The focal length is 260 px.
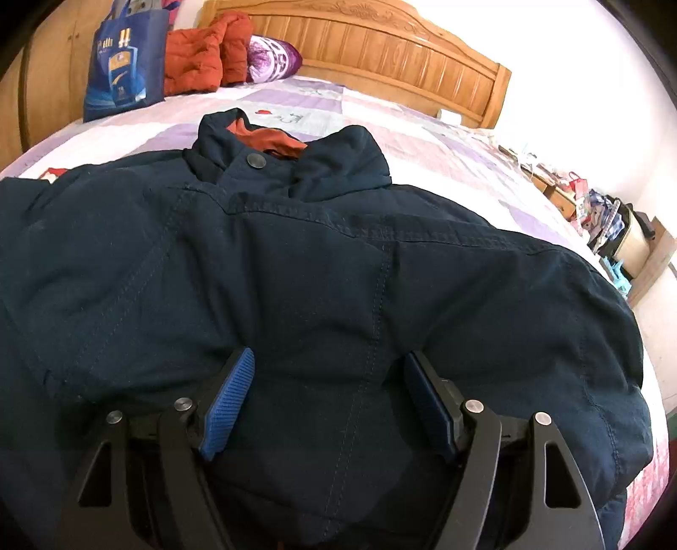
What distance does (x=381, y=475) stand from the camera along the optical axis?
79 mm

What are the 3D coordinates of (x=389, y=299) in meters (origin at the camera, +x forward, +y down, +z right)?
(0.119, 0.005, 0.028)

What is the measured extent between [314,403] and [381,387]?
3.2cm

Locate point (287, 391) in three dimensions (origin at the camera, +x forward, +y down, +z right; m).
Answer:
(0.107, 0.046, -0.018)

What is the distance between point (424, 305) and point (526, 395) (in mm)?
80

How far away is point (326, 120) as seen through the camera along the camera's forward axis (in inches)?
18.82

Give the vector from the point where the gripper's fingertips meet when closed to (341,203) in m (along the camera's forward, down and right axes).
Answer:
(0.059, -0.101, 0.008)

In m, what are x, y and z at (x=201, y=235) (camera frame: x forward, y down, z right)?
(0.116, -0.027, -0.064)

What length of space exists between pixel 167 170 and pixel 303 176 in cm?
12.1

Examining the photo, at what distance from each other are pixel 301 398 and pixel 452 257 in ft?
0.33

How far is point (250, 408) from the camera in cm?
9.7

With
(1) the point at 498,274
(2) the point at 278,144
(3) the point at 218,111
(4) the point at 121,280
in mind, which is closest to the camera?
(4) the point at 121,280

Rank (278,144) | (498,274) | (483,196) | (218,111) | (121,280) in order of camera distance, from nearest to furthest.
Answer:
(121,280) < (498,274) < (278,144) < (483,196) < (218,111)

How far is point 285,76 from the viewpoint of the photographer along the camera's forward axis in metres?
0.95

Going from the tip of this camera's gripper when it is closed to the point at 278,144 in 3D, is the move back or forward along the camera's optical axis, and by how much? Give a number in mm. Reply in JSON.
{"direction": "forward", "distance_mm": 100}

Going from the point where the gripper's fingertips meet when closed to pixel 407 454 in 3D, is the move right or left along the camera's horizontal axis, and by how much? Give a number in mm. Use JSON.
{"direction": "right", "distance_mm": 31}

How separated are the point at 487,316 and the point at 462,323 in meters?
0.02

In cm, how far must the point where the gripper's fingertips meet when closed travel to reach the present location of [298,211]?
7.8

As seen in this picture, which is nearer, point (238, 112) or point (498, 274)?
point (498, 274)

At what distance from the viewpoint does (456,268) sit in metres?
0.12

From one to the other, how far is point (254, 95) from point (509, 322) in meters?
0.84

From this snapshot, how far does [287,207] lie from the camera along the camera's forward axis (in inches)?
5.12

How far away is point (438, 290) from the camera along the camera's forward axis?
12.0 cm

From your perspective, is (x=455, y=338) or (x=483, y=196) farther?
(x=483, y=196)

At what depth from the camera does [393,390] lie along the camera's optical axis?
110 millimetres

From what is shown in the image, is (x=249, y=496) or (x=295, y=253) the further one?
(x=295, y=253)

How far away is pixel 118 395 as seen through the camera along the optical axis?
0.08 metres
